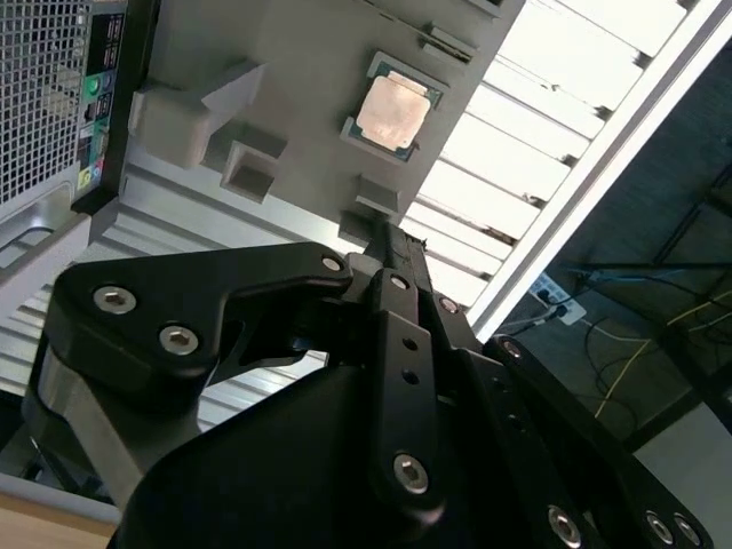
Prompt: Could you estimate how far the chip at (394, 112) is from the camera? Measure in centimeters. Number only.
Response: 31.6

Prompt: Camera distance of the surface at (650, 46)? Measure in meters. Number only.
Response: 0.307

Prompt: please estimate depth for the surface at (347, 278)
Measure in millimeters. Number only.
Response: 111

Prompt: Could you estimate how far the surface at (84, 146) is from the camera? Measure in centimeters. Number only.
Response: 30.9

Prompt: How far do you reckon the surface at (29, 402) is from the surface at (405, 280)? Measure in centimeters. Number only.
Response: 8.7

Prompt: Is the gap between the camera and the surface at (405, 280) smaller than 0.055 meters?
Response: no

